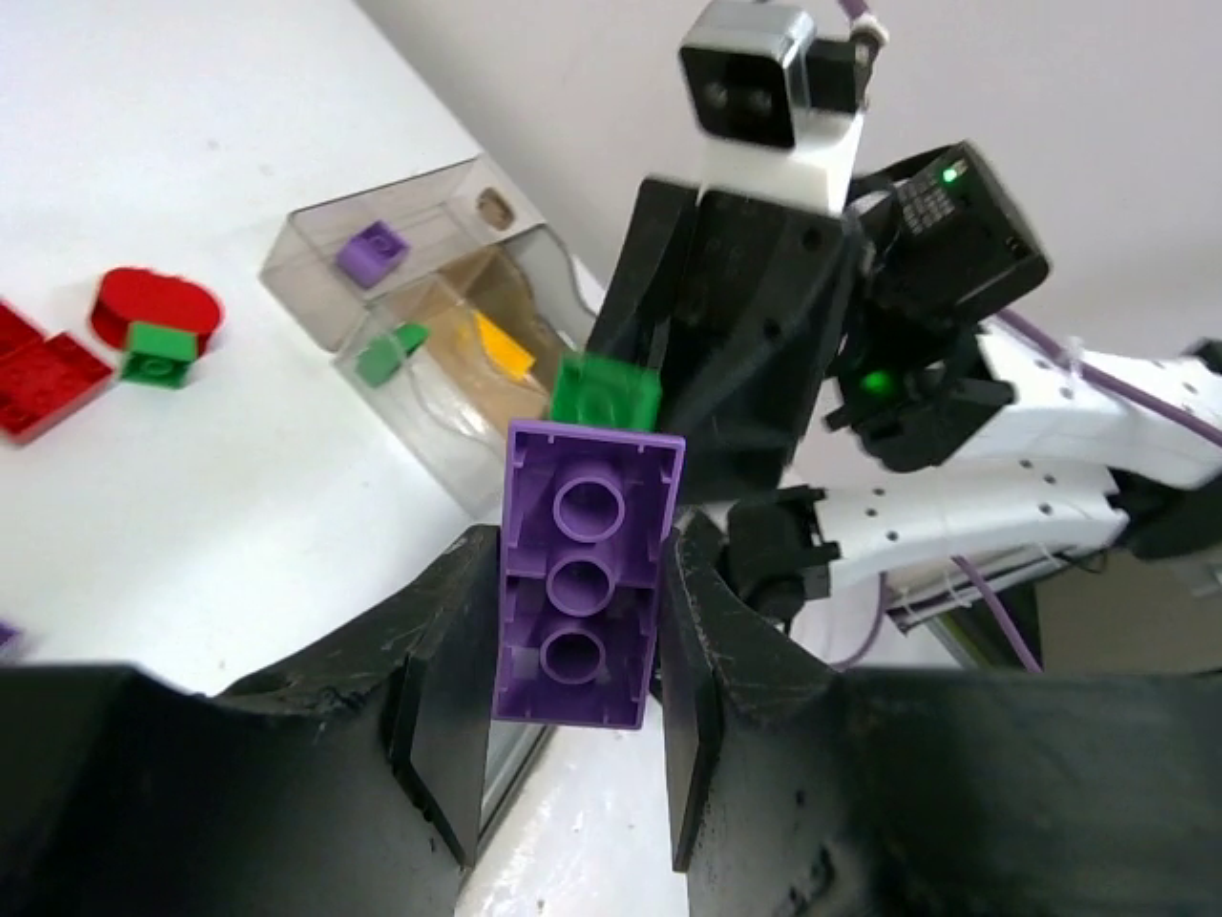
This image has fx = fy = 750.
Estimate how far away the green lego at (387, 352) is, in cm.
51.7
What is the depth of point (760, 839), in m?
0.059
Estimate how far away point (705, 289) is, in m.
0.276
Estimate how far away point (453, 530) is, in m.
0.524
